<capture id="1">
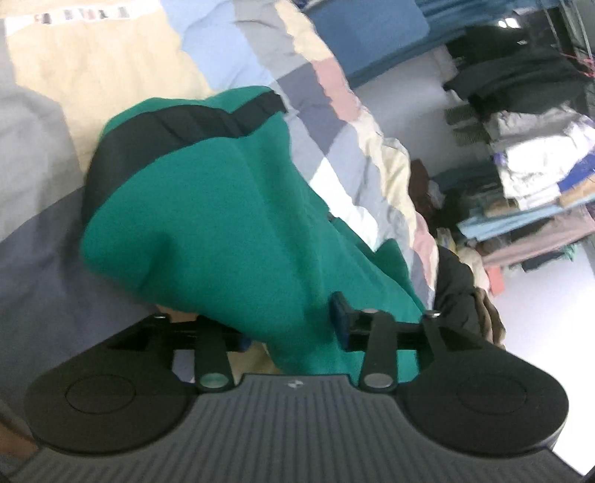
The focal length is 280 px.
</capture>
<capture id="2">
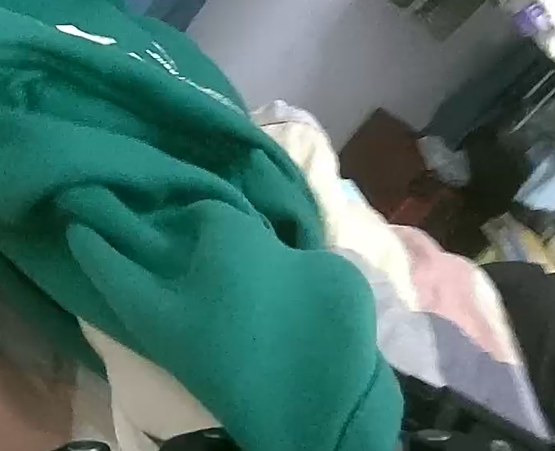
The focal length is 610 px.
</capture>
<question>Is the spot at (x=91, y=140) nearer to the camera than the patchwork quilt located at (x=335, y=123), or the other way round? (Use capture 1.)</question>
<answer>spot at (x=91, y=140)</answer>
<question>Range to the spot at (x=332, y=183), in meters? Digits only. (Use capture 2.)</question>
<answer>0.698</answer>
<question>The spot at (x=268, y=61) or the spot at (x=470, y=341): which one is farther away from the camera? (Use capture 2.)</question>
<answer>spot at (x=268, y=61)</answer>
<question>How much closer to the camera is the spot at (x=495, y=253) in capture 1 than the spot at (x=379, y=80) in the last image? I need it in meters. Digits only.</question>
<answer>0.704</answer>
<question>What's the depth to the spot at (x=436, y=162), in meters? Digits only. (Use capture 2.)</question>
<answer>2.034</answer>
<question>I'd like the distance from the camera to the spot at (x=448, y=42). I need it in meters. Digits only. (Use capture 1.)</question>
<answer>1.562</answer>
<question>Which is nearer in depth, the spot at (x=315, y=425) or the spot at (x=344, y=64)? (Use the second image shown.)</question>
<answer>spot at (x=315, y=425)</answer>
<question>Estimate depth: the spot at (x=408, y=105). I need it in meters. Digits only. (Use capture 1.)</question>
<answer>2.190</answer>
